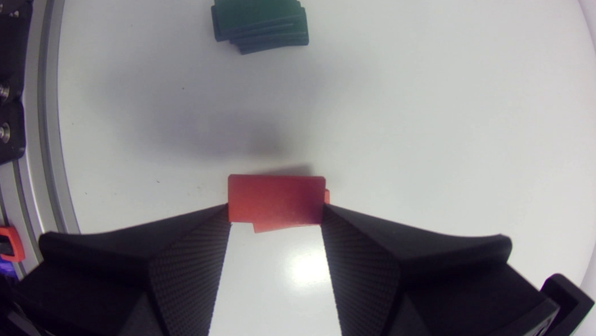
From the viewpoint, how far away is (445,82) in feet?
0.540

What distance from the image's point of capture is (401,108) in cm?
16.2

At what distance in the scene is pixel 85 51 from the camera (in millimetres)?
131

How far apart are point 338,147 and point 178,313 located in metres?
0.126

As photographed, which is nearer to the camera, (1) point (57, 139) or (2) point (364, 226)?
(2) point (364, 226)

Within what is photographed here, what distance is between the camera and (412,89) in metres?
0.162

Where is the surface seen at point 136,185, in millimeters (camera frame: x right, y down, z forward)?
(-105, 14, 148)

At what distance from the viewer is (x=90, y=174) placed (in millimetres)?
142

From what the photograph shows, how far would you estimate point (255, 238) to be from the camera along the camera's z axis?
0.160 metres

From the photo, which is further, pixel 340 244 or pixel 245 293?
pixel 245 293

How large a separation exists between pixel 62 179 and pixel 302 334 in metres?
0.220

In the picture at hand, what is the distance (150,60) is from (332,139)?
0.129 meters

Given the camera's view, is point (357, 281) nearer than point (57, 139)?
Yes

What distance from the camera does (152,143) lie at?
0.480ft

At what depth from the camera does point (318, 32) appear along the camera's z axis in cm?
15.0

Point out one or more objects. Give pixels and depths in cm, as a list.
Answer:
- red brick (275,196): 14.4 cm

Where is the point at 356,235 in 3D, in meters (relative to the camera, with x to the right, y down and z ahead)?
(0.021, 0.024, 0.088)

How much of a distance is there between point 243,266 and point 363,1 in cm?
19.9
